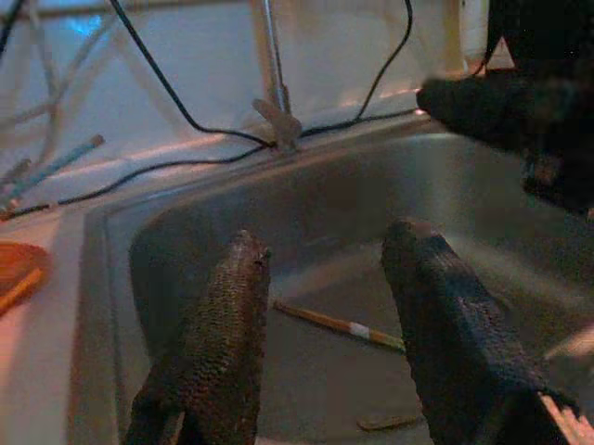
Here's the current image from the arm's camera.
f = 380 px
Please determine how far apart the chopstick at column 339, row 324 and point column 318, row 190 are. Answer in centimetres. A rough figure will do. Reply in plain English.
A string stretched from the chopstick at column 339, row 324 to point column 318, row 190 would measure 18 centimetres.
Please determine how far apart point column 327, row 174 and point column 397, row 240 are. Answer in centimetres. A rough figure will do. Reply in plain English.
A string stretched from point column 327, row 174 to point column 397, row 240 would measure 42 centimetres.
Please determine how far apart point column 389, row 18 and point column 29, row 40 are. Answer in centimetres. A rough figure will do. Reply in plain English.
A string stretched from point column 389, row 18 to point column 29, row 40 would measure 48 centimetres.
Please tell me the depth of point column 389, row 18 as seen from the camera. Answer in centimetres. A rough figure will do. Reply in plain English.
Seen from the camera, point column 389, row 18 lies at a depth of 58 centimetres.
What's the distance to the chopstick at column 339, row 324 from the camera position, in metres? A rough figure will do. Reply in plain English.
In this image, the depth of the chopstick at column 339, row 324 is roughly 0.46 metres.
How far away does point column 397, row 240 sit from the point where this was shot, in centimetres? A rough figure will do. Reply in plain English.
Looking through the camera, point column 397, row 240 is about 9 centimetres away.
